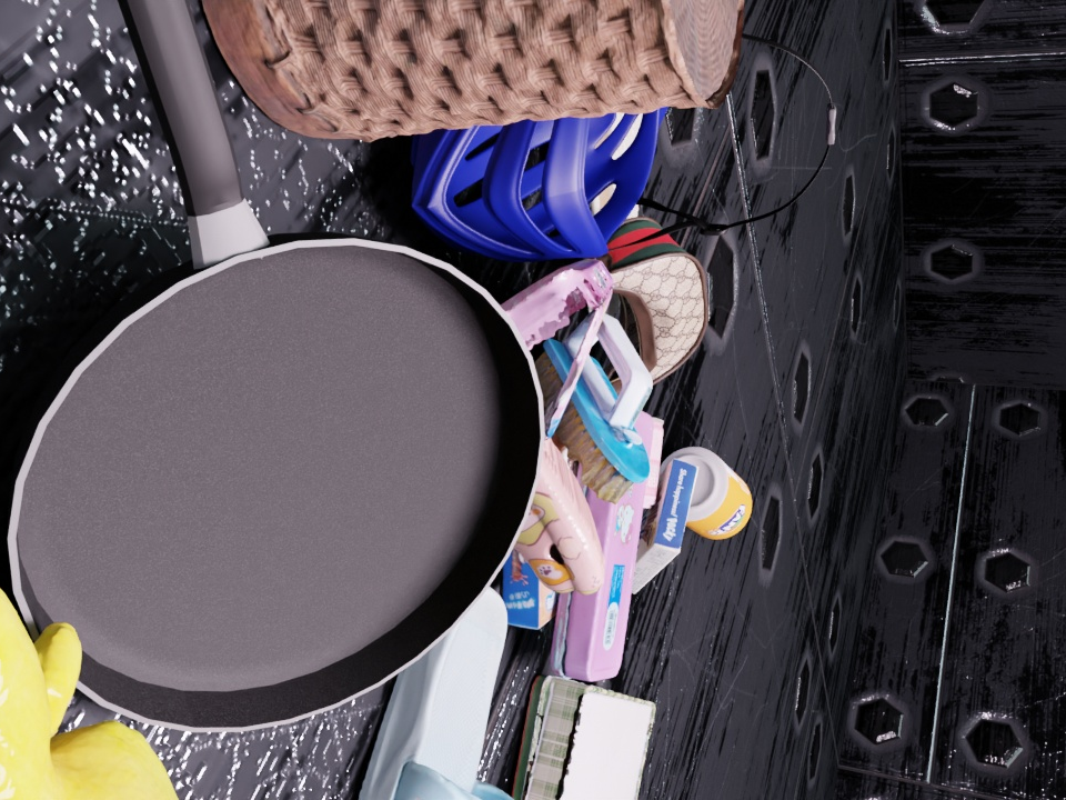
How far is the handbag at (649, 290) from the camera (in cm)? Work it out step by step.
Edges: (630, 217), (688, 359)
Physical size across the line of sight ≈ 12.3 cm
Apparent size = √((688 - 630)² + (359 - 217)²) = 153 px
Focal length ≈ 1020 px
Distance = focal length × physical size / apparent size = 1020 × 12.3 / 153 = 82.0 cm
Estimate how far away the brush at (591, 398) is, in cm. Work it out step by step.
Edges: (584, 320), (615, 501)
Physical size across the line of sight ≈ 13.1 cm
Apparent size = √((615 - 584)² + (501 - 320)²) = 184 px
Distance = focal length × physical size / apparent size = 1020 × 13.1 / 184 = 72.6 cm
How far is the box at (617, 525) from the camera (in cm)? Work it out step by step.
Edges: (641, 413), (588, 682)
Physical size across the line of sight ≈ 21.4 cm
Apparent size = √((641 - 588)² + (682 - 413)²) = 274 px
Distance = focal length × physical size / apparent size = 1020 × 21.4 / 274 = 79.7 cm
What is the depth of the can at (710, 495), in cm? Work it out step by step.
Edges: (690, 446), (728, 538)
Physical size across the line of sight ≈ 10.8 cm
Apparent size = √((728 - 690)² + (538 - 446)²) = 100 px
Distance = focal length × physical size / apparent size = 1020 × 10.8 / 100 = 110.2 cm
